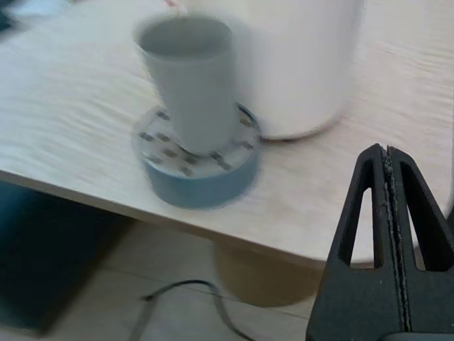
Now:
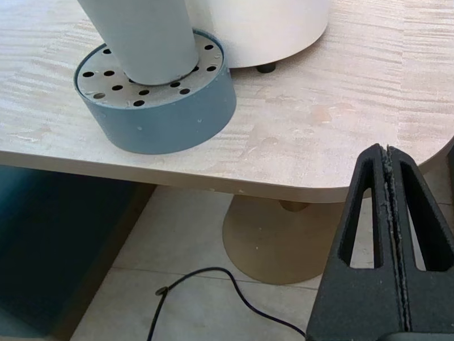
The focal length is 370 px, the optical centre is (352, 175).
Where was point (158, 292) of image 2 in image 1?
[141, 298]
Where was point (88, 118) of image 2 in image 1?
[135, 166]
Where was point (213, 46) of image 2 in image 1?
[249, 121]
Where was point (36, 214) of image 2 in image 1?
[46, 212]
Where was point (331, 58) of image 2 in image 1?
[345, 135]
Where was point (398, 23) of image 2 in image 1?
[406, 108]
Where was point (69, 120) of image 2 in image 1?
[119, 164]
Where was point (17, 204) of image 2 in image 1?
[33, 202]
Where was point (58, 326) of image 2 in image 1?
[42, 319]
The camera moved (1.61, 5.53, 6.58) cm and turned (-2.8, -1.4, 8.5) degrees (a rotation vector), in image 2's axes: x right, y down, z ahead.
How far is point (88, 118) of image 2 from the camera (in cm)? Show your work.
Same point in image 1: (135, 166)
Lens distortion: too large to triangulate
Depth ≈ 32.8 cm
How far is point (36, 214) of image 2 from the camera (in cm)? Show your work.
Same point in image 1: (46, 212)
Lens distortion: too large to triangulate
Depth ≈ 72.1 cm
